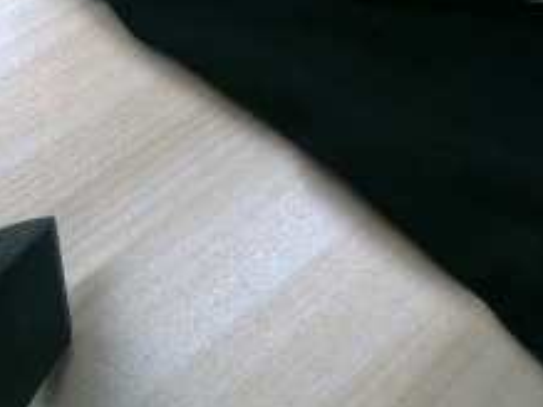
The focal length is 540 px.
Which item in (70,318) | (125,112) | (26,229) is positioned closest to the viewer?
(26,229)

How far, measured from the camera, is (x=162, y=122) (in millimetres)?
122

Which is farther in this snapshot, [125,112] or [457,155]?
[125,112]

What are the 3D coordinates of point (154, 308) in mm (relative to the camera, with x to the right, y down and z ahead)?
(-22, 20, 103)

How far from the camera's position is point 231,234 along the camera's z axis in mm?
110

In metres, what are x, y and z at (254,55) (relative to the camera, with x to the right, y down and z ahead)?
(-0.004, -0.030, 0.109)

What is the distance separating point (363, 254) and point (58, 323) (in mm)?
57

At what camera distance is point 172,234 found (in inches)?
4.32

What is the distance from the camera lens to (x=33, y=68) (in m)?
0.129

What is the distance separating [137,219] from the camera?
111 mm

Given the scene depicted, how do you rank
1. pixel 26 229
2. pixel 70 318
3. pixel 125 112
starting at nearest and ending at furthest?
pixel 26 229 → pixel 70 318 → pixel 125 112

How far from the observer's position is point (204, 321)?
0.102m

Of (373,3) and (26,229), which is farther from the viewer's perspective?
(373,3)

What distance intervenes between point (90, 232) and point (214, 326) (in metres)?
0.032

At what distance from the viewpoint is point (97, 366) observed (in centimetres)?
9.8

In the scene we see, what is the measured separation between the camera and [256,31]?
11.3 cm

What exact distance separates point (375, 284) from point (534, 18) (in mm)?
69

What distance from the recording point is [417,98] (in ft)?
0.343

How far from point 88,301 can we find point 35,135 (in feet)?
0.136

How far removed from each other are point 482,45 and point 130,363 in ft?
0.310

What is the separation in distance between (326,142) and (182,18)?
0.145 feet

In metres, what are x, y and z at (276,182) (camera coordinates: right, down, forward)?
(0.001, -0.005, 0.115)
